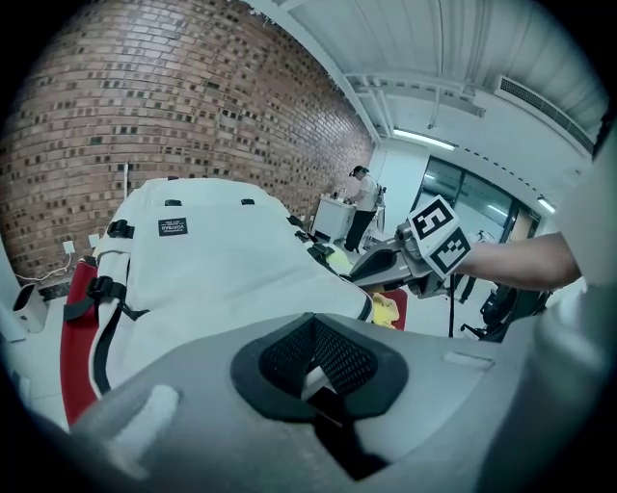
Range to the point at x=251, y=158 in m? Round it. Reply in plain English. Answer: It's roughly 1.2 m from the lens.
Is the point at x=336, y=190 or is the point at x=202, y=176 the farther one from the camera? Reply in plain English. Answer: The point at x=336, y=190 is deeper.
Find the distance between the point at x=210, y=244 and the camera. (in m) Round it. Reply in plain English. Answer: Roughly 0.2 m.
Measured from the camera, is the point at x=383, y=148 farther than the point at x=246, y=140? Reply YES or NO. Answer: YES
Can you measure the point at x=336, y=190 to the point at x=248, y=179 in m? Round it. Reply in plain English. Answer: approx 1.8 m
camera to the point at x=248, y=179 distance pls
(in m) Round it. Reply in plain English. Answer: Roughly 1.3 m from the viewpoint.
